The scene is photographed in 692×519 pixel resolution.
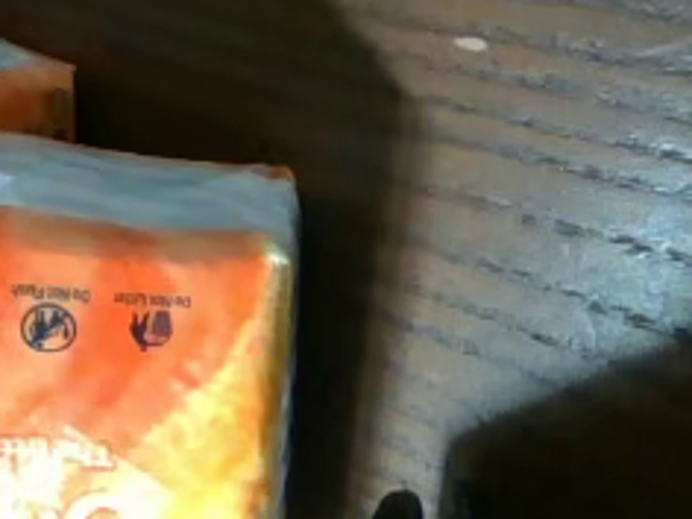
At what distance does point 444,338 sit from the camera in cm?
9.4

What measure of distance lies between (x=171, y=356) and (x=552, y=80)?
4.1cm

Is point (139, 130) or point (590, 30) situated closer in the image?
point (590, 30)

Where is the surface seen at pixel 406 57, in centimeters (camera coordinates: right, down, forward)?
(0.6, -1.9, 8.9)

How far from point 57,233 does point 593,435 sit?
0.165 feet

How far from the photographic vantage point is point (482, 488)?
3.77 inches

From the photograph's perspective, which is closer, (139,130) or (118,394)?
(118,394)

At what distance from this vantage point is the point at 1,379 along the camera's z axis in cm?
8.5

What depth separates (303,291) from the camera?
4.16 inches

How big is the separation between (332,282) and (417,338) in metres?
0.01

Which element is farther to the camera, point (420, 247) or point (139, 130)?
point (139, 130)

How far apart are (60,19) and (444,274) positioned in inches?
2.51

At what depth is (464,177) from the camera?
0.09 meters

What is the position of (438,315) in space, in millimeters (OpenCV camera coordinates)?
(9, 5, 94)

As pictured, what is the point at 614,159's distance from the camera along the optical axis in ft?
0.25

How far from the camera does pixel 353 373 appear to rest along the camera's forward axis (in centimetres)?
10.4

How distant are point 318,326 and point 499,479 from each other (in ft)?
0.09

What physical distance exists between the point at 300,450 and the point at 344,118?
0.132 ft

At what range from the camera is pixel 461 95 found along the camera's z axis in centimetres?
8.6

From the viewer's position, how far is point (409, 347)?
98mm

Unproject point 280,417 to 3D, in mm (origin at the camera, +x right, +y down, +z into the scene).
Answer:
(-6, 15, 91)
